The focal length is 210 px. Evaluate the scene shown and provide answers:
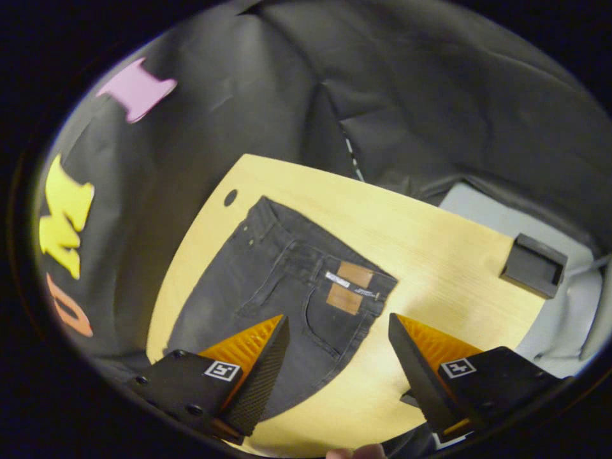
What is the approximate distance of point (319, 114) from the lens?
0.665 metres

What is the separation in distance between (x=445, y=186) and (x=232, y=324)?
3.758ft

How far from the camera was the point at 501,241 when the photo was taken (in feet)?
0.467

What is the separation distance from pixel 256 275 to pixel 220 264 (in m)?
0.122

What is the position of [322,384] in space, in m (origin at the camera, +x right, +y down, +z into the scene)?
(0.010, 0.203, 0.172)

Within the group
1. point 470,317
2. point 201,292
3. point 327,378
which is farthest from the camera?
point 201,292

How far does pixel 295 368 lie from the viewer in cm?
19.6

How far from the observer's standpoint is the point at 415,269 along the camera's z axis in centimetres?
18.8

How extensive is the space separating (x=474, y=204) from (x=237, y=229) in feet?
3.602

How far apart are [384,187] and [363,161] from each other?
206mm

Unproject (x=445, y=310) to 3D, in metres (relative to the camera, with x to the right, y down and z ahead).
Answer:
(0.134, 0.091, 0.152)

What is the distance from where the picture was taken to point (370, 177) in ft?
3.300

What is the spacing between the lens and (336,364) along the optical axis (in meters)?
0.176

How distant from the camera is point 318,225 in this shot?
0.919ft

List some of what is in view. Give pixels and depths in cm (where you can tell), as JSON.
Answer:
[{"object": "black box", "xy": [533, 264]}, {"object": "jeans", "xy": [266, 280], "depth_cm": 27.8}]

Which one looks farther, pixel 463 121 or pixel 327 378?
pixel 463 121

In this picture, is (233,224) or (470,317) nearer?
(470,317)

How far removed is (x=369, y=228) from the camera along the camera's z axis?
0.241m
